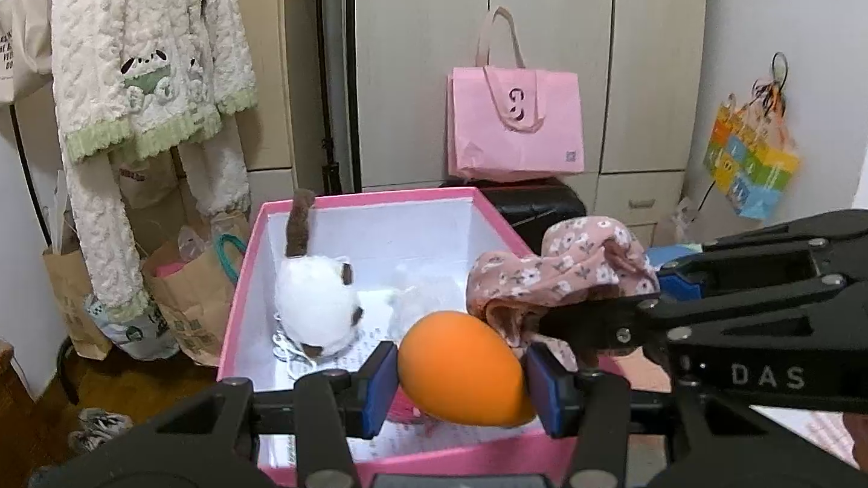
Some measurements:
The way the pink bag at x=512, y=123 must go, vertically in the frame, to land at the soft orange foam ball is down.
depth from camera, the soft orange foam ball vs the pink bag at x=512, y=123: closer
